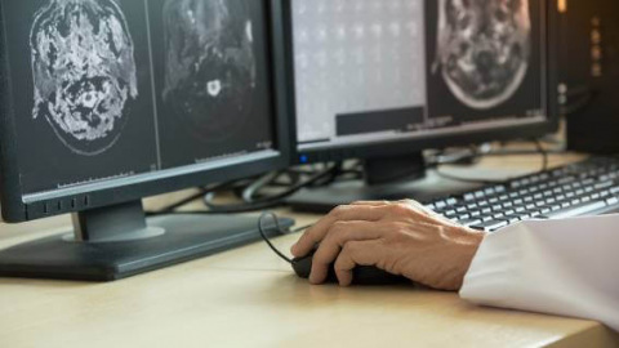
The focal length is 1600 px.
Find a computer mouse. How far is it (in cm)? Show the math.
Location: (356, 273)
Endpoints: (293, 264), (410, 281)
Size in the image = √((410 − 293)² + (281 − 264)²) = 118 px
Real size ≈ 10.7 cm
Depth = focal length × real size ÷ size in the image = 1600 × 10.7 ÷ 118 = 145.1 cm
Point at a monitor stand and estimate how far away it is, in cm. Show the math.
Location: (382, 184)
Endpoints: (289, 200), (480, 184)
Size in the image = √((480 − 289)² + (200 − 184)²) = 192 px
Real size ≈ 23.0 cm
Depth = focal length × real size ÷ size in the image = 1600 × 23.0 ÷ 192 = 191.7 cm
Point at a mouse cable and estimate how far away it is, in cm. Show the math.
Location: (279, 230)
Endpoints: (262, 213), (292, 262)
Size in the image = √((292 − 262)² + (262 − 213)²) = 57 px
Real size ≈ 6.0 cm
Depth = focal length × real size ÷ size in the image = 1600 × 6.0 ÷ 57 = 168.4 cm
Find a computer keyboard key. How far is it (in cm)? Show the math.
Location: (577, 210)
Endpoints: (544, 217), (605, 204)
Size in the image = √((605 − 544)² + (217 − 204)²) = 62 px
Real size ≈ 6.3 cm
Depth = focal length × real size ÷ size in the image = 1600 × 6.3 ÷ 62 = 162.6 cm
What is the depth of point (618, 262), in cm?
135.4
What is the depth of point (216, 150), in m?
1.684
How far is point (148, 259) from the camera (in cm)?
153.6
